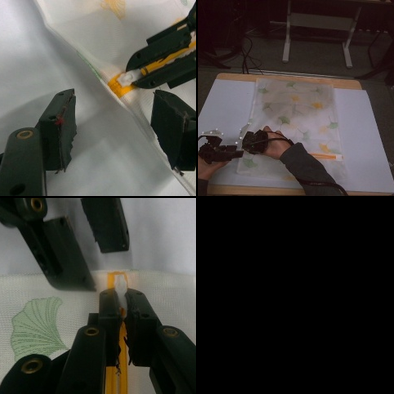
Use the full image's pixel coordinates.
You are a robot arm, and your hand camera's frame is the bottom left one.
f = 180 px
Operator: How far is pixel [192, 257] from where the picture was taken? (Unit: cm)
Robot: Estimated at 16.2 centimetres.
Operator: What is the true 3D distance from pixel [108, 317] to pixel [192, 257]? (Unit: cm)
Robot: Close to 12.9 centimetres.
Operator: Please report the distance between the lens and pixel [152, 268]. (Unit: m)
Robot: Approximately 0.156 metres.
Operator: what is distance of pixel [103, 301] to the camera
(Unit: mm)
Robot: It's roughly 87 millimetres from the lens.
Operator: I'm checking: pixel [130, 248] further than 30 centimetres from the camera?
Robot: nope
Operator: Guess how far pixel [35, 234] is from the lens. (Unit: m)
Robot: 0.079 metres from the camera.
